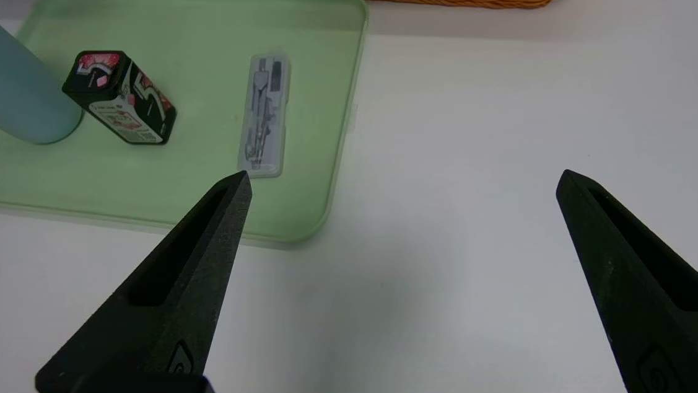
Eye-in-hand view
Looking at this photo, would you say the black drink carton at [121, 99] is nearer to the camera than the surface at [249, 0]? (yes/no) yes
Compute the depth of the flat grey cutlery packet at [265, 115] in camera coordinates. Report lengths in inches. 14.1 inches
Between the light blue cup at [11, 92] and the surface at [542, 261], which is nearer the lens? the surface at [542, 261]
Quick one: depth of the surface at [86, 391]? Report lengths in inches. 2.2 inches
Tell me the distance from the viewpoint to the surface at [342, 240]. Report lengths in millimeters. 319 millimeters
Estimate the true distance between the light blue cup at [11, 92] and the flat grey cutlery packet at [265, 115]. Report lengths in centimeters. 20.1 centimeters
